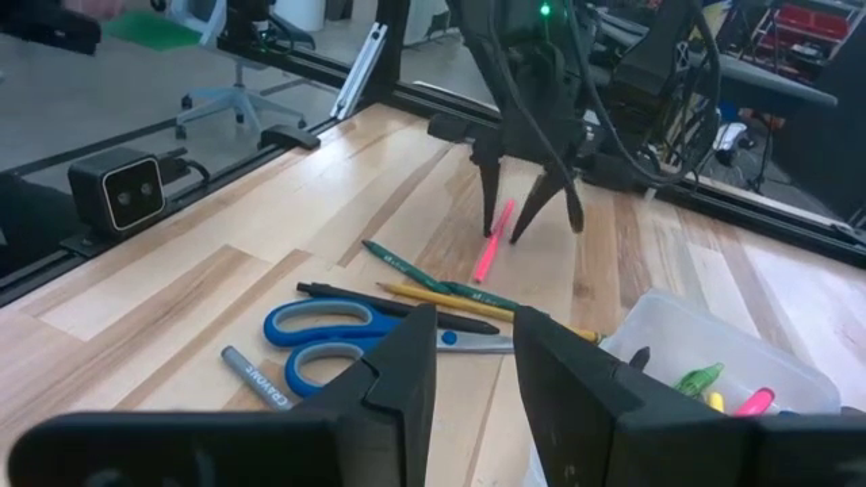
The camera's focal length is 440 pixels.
> What lateral correction lines the TCP up with the yellow pencil located at 401,290?
A) right by 1.4 in
B) left by 1.4 in
B
> Sideways distance, fingertips to the long pink pencil located at 489,256?
A) right by 1.5 in
B) left by 1.5 in
A
> If the hand keeps moving straight where it points, how far until the fingertips are level with the yellow pencil located at 401,290?
A) 7.9 in
B) 4.5 in
A
